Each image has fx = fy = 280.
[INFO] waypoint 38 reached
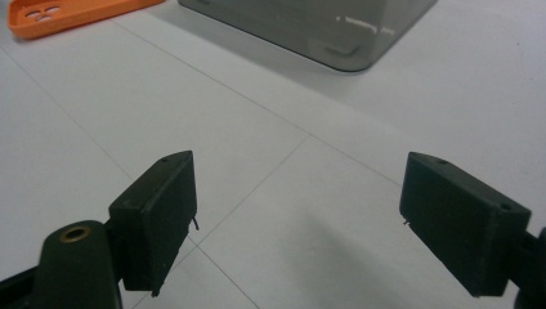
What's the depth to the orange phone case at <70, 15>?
10.7 inches
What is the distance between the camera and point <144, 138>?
7.3 inches
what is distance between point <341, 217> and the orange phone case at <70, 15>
12.4 inches
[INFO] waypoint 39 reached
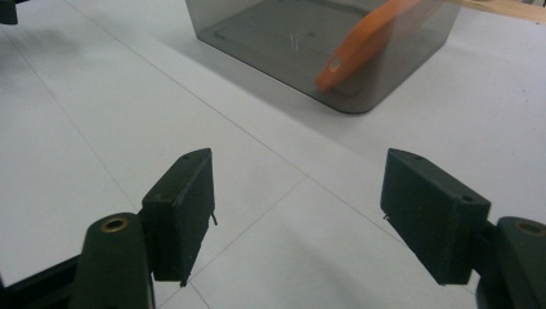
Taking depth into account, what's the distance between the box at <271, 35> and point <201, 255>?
9.6 inches
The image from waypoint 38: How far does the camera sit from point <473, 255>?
2.7 inches
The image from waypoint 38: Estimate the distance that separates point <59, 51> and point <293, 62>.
8.4 inches
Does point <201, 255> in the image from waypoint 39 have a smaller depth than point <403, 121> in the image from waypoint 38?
Yes
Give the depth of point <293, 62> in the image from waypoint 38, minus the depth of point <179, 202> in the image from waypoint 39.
6.1 inches
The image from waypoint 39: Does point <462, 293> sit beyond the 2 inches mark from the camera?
Yes
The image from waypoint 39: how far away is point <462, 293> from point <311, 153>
4.4 inches
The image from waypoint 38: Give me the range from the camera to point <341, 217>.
5.7 inches
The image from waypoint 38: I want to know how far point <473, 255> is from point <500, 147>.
5.2 inches
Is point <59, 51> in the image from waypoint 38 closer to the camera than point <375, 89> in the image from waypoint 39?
No
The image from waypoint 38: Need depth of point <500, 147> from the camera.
6.5 inches
